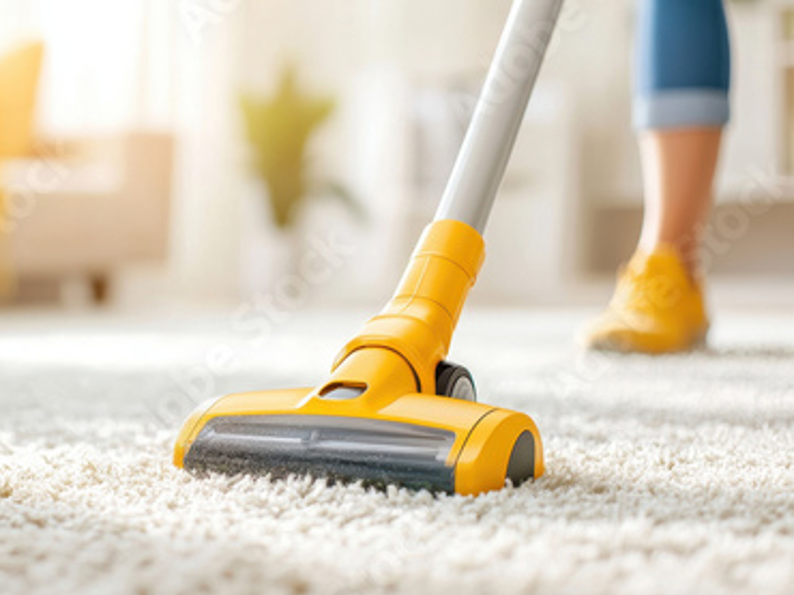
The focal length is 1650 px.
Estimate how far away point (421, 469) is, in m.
1.309
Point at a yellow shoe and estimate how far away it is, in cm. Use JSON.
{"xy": [651, 308], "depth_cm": 218.0}
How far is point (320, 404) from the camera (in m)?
1.359
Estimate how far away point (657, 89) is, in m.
2.256
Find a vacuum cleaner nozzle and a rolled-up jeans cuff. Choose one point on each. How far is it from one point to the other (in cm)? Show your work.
Vacuum cleaner nozzle: pixel (380, 402), depth ≈ 134.6 cm
Rolled-up jeans cuff: pixel (683, 108), depth ≈ 223.1 cm
Gap in the image plane ≈ 58.7 cm
Depth gap = 223.1 − 134.6 = 88.5 cm
Total distance = √(gap in the image plane² + depth gap²) = √(58.7² + 88.5²) = 106.2 cm
